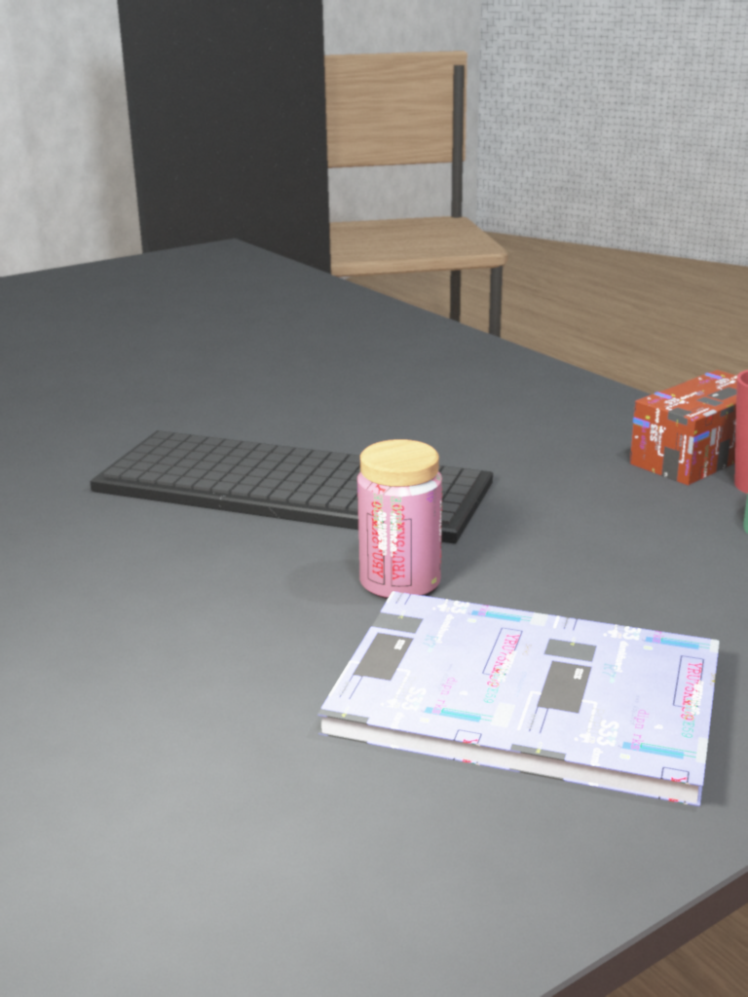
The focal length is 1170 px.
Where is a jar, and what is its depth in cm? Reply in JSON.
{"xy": [399, 518], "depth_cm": 88.5}
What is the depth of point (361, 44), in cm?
394.4
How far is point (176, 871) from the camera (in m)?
0.657
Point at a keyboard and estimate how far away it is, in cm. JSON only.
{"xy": [269, 481], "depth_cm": 108.8}
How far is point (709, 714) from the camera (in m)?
0.756
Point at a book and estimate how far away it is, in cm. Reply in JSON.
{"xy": [532, 695], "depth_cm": 77.7}
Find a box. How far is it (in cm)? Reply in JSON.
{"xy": [687, 428], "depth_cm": 108.7}
